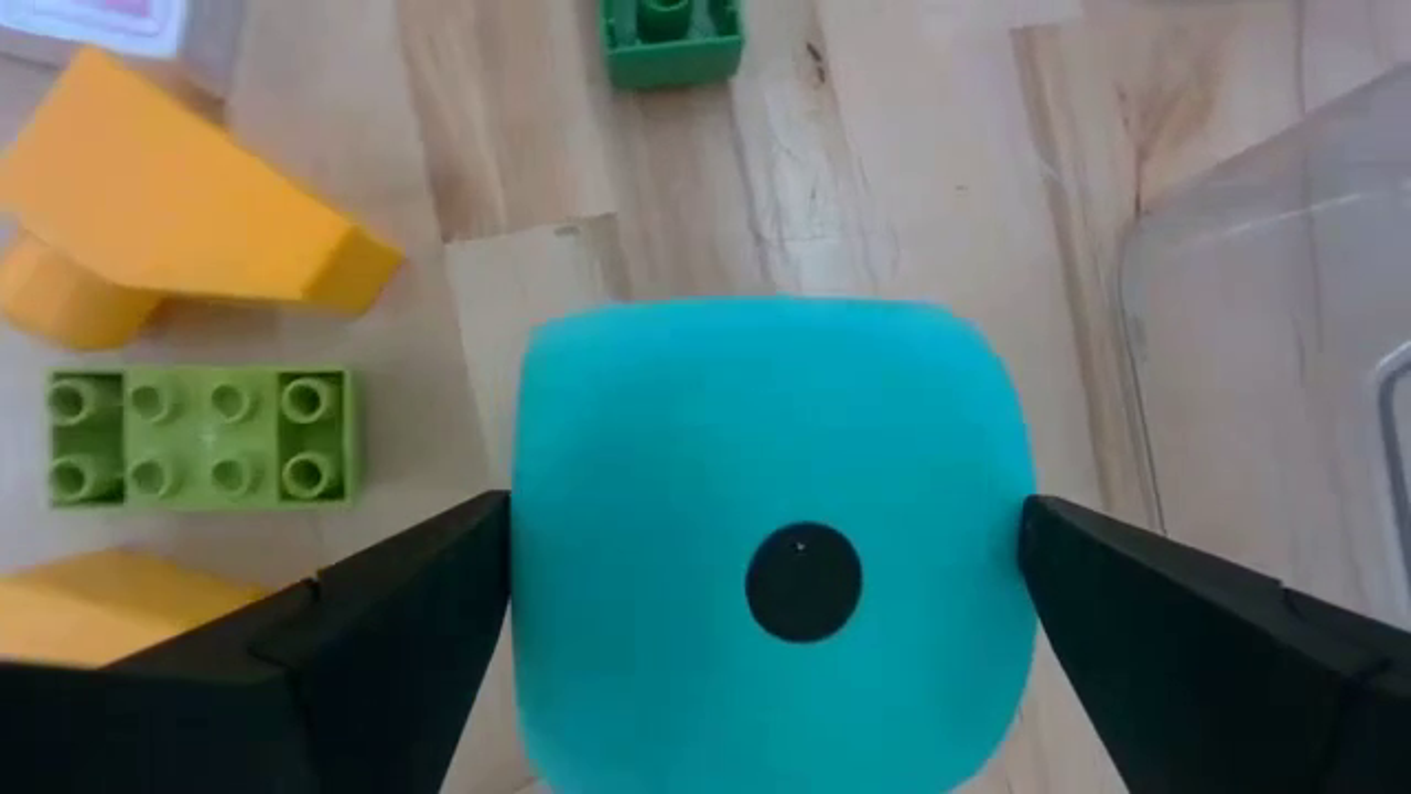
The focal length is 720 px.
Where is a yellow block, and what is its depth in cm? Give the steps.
Pixel: (177, 210)
Edge pixels: (145, 290), (241, 147)
Span in pixels = √((241 - 145)² + (290 - 147)²) = 172 px
True span ≈ 3.5 cm
Distance = focal length × true span / span in pixels = 720 × 3.5 / 172 = 14.7 cm
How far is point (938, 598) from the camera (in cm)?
10.5
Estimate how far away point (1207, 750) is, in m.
0.072
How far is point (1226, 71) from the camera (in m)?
0.191
